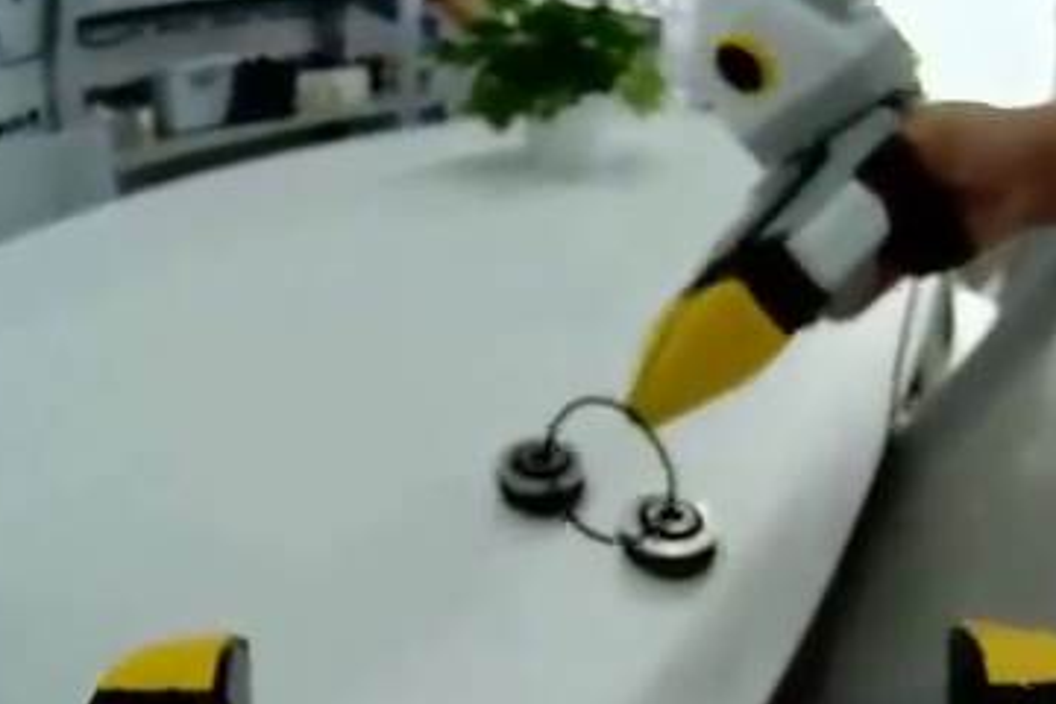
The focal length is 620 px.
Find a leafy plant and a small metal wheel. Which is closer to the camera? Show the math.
Leafy plant: at (550, 54), depth ~ 85.1 cm
Small metal wheel: at (544, 473), depth ~ 29.1 cm
Compare the depths: 29.1 < 85.1
Answer: small metal wheel
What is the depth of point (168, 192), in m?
0.92
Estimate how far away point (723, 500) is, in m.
0.31
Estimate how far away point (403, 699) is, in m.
0.20
